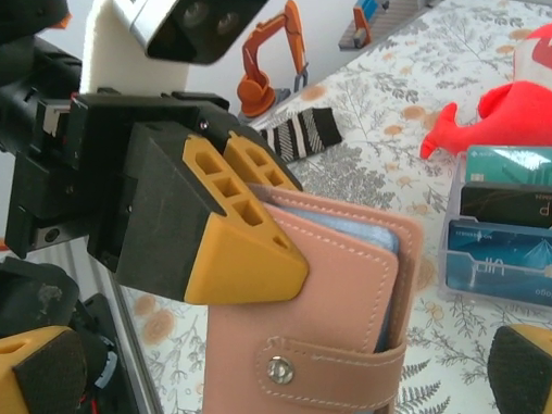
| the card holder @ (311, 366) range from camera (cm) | 14.4 |
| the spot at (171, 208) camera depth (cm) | 14.3 |
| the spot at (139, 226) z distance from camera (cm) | 15.1 |
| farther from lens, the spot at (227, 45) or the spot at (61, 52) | spot at (61, 52) |
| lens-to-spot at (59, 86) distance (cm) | 18.2 |
